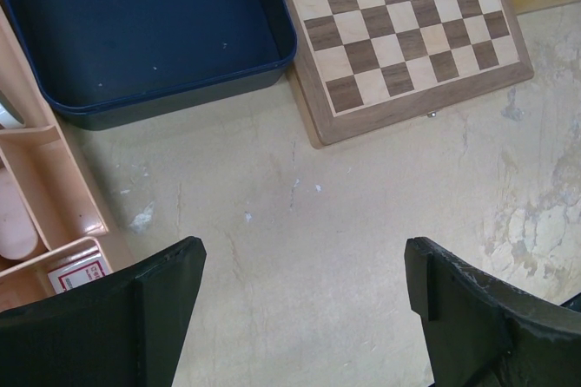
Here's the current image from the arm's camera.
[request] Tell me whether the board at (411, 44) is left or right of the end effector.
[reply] right
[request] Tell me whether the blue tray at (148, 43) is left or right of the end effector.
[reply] left
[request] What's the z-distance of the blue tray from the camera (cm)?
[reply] ~31.2 centimetres
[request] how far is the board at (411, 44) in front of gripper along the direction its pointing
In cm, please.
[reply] ~27.8 centimetres
